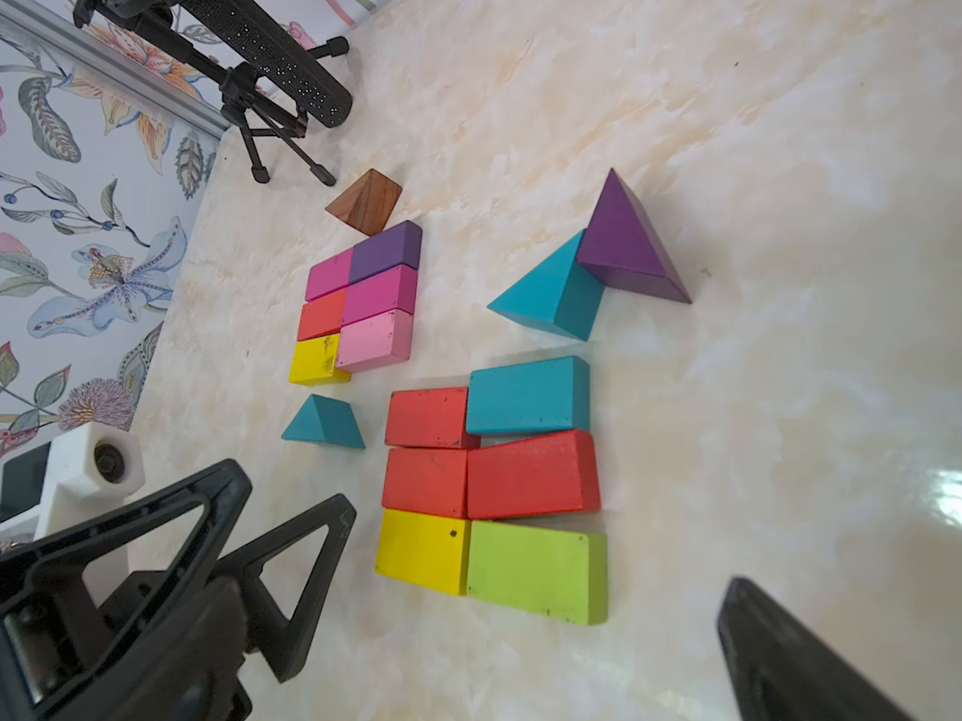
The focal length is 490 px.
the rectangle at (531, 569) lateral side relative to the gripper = Right
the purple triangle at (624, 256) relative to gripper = Right 6 cm, up 2 cm and forward 15 cm
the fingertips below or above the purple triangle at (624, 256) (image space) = Below
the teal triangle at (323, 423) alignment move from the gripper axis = Left 11 cm and down 11 cm
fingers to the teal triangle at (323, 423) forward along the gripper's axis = 21 cm
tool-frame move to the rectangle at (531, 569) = Right 2 cm, down 9 cm and forward 9 cm
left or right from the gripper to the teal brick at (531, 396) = Right
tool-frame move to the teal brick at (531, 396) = Right 2 cm, down 5 cm and forward 14 cm
